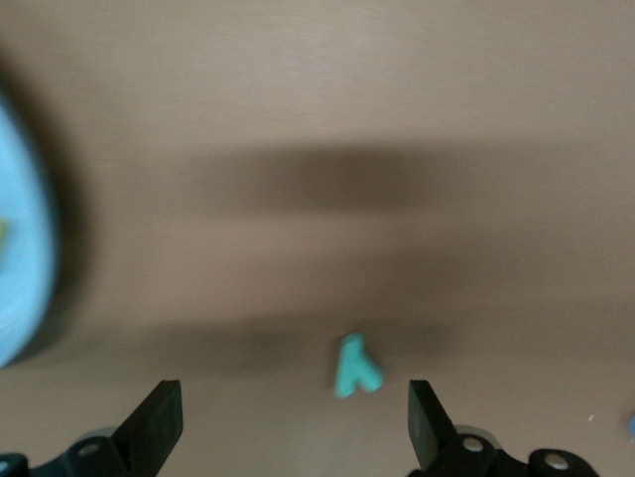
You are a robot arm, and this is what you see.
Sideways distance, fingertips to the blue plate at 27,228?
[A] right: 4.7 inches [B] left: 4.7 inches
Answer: [B]
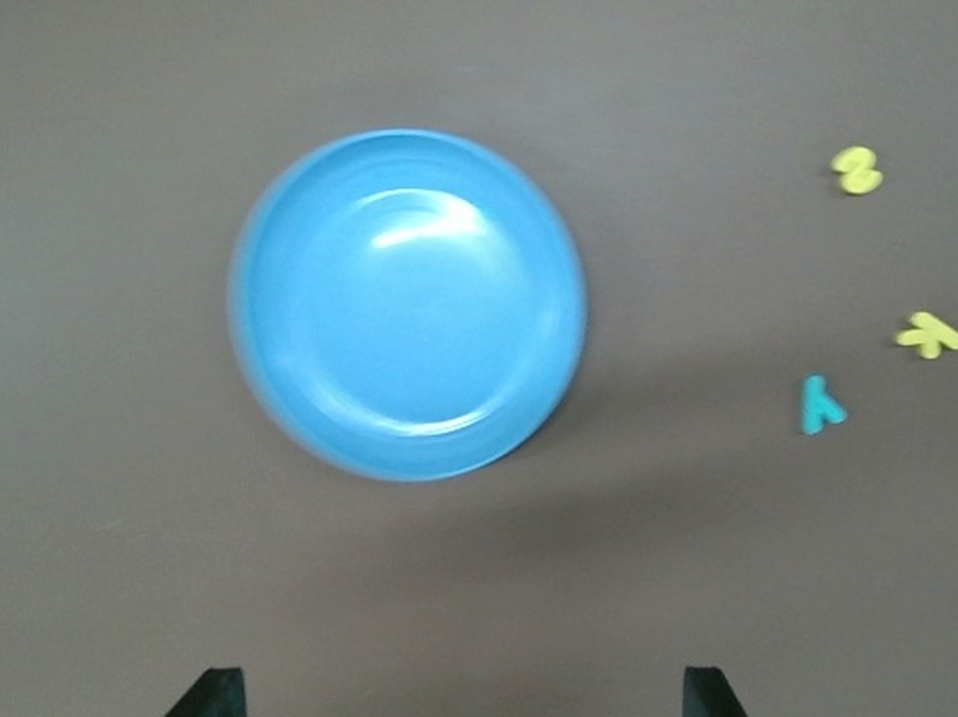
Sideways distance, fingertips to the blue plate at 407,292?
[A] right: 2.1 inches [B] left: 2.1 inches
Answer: [B]
